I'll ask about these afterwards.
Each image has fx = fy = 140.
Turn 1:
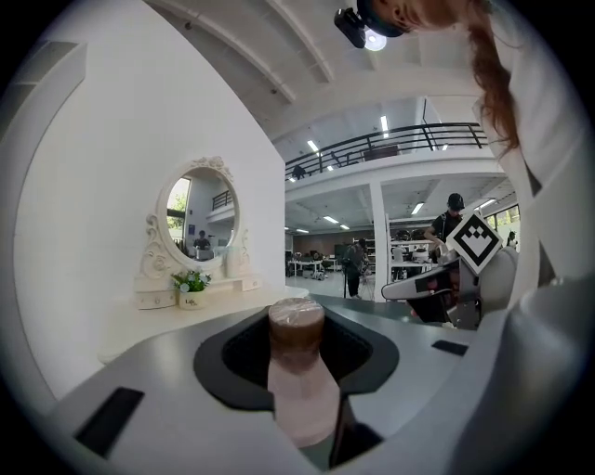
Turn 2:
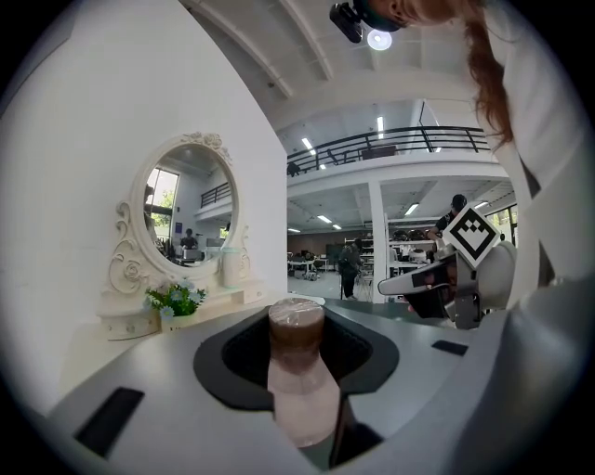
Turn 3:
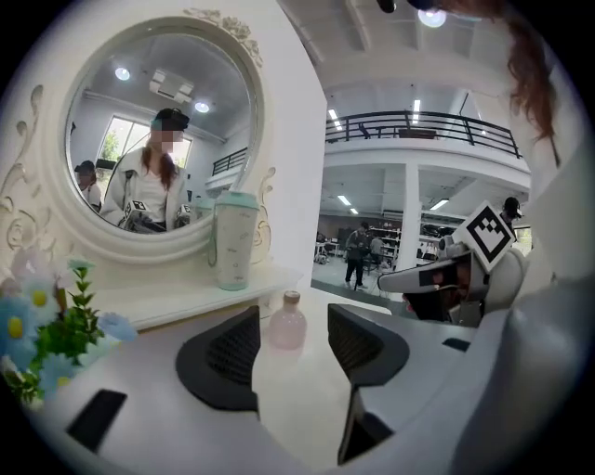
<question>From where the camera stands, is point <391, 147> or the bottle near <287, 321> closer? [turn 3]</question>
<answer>The bottle near <287, 321></answer>
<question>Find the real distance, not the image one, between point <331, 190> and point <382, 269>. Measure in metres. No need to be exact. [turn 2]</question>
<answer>About 2.0 m</answer>
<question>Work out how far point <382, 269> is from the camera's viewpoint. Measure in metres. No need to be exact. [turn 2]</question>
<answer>About 2.3 m</answer>
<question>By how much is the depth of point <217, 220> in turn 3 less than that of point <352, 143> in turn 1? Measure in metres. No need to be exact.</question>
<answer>2.8 m</answer>
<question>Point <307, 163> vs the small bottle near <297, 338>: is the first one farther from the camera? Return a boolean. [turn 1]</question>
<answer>True</answer>
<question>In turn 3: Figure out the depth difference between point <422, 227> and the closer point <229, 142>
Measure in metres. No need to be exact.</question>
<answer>About 1.7 m</answer>
